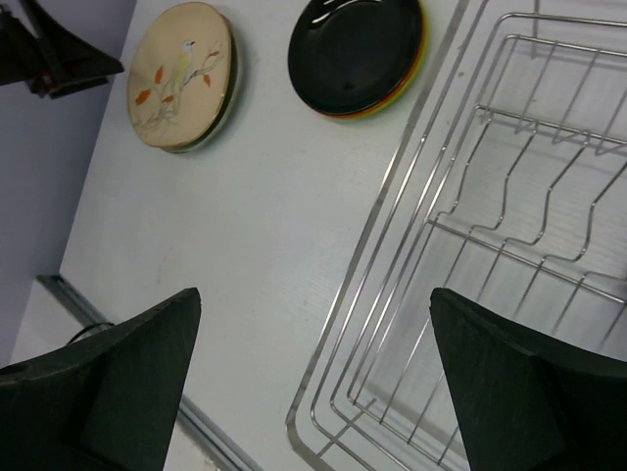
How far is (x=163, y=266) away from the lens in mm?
564

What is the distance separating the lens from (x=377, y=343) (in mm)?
393

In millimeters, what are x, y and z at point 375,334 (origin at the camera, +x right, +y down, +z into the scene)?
(58, 98, 393)

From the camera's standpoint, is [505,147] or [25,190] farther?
[25,190]

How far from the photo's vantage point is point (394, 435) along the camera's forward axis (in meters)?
0.379

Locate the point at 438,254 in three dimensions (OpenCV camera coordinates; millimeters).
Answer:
(114, 16, 366)

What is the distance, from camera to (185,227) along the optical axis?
0.543 metres

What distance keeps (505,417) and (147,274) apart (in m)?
0.577

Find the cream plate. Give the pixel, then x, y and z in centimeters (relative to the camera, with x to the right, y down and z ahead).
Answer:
(181, 74), at (-19.0, -22.7, 53.1)

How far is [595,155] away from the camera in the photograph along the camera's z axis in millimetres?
307

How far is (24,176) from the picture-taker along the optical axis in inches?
25.40

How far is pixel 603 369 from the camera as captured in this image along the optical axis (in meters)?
0.069

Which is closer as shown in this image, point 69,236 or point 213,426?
point 213,426

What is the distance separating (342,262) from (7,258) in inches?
25.13

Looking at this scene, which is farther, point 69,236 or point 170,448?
point 69,236

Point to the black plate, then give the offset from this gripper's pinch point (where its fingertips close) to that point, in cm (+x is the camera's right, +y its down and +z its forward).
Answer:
(358, 50), offset (4.4, -22.1, 25.5)

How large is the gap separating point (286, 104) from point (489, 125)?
23.3 cm

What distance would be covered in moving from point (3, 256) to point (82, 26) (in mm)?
420

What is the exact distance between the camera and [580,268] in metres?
0.308
